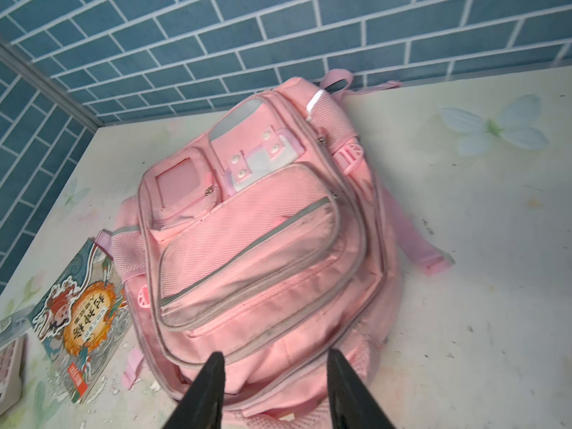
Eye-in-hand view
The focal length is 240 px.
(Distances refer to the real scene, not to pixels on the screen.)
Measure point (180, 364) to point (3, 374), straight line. 17.3 inches
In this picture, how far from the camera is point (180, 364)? 8.7 inches
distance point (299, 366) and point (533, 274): 9.8 inches
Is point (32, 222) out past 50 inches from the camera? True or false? false
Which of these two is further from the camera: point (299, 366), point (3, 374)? point (3, 374)
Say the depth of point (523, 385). 8.7 inches
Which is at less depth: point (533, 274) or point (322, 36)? point (533, 274)
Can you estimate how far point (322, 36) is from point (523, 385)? 18.4 inches
